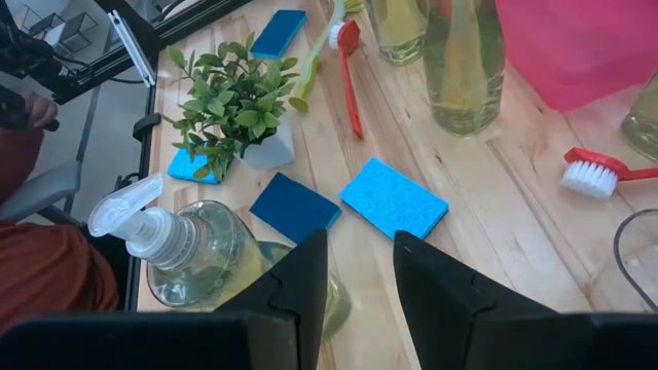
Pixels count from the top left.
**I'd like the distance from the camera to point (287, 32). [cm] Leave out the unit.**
59

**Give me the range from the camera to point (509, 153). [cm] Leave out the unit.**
35

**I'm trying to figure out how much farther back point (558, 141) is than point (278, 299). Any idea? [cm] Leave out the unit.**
28

